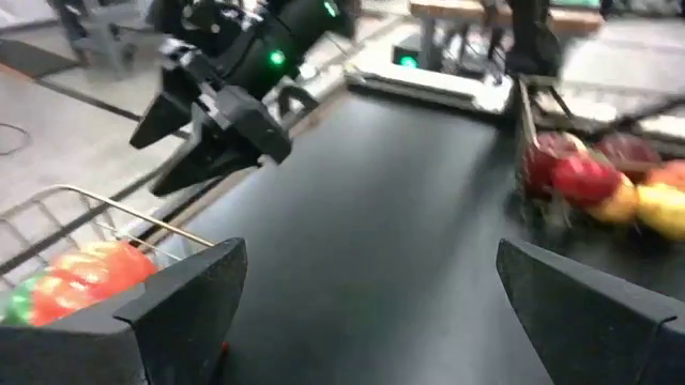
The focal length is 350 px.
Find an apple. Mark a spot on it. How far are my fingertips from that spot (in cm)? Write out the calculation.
Where the fingertips would meet: at (377, 256), depth ≈ 11.0 cm
Apple: at (560, 144), depth ≈ 45.1 cm
Forward = object depth − fingertip depth = 45.1 − 11.0 = 34.1 cm
Right of the fingertips ≈ 27.2 cm
Down from the fingertips ≈ -8.6 cm
Total distance = √(forward² + right² + down²) = √(34.1² + 27.2² + (-8.6)²) = 44.5 cm
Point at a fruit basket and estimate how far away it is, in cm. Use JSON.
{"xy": [607, 188], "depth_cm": 39.4}
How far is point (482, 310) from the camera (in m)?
0.362
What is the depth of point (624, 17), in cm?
144.6
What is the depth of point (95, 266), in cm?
25.9
